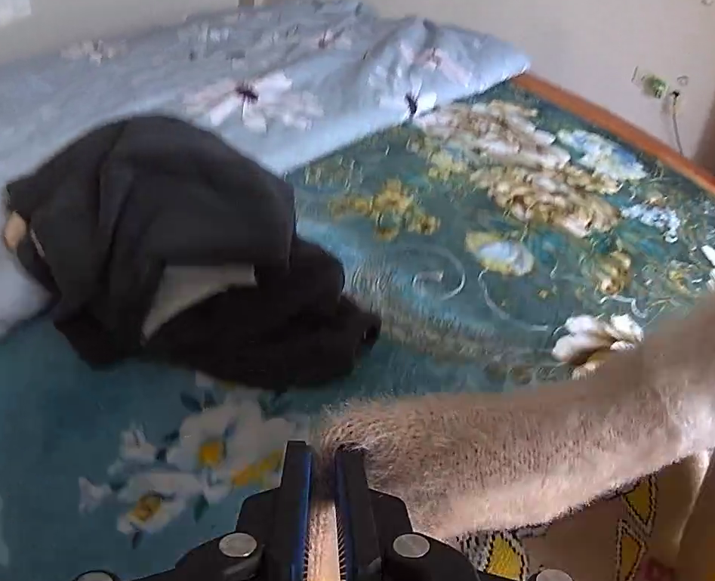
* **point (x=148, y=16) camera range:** 1.258 metres
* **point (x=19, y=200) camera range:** 0.417 metres
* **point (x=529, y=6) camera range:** 1.706 metres
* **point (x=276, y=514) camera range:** 0.086 metres
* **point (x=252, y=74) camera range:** 0.717 metres
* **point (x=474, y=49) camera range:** 0.992 metres
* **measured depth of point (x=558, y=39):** 1.716 metres
